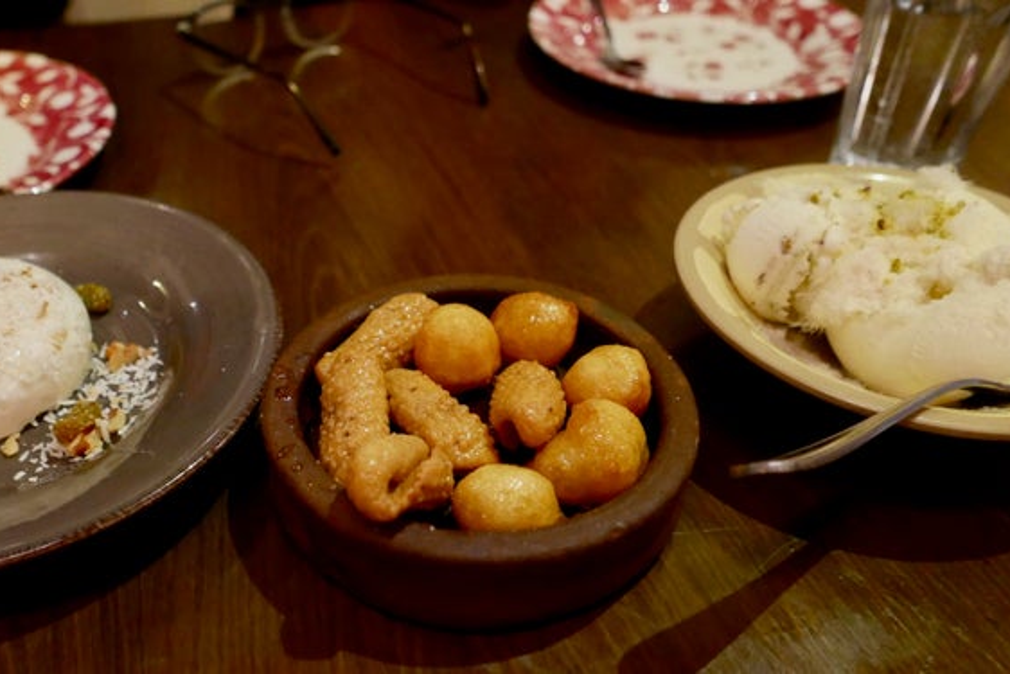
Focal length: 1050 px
Question: For my lab report, what is the width of the clay bowl at (437,545) (inches)? Answer in JSON.
Answer: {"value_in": 4.8}

Question: What would you say the width of the golden fried pastry at (351,408) is (inches)? Answer in JSON.
Answer: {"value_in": 0.9}

